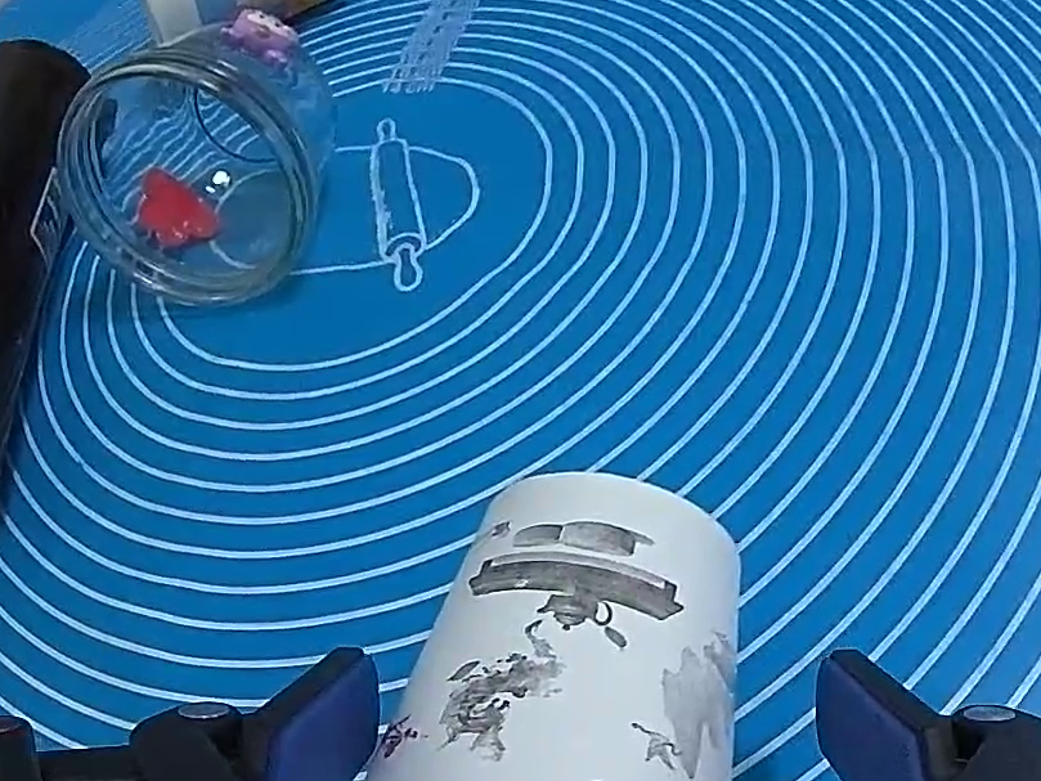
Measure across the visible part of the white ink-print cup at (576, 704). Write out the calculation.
Real size: about 4.5 cm
Edges: (403, 698), (733, 711)
Size in pixels = sqrt((733 - 403)^2 + (711 - 698)^2) = 330 px
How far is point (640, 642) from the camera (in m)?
0.127
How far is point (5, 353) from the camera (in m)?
0.243
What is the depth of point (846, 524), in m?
0.210
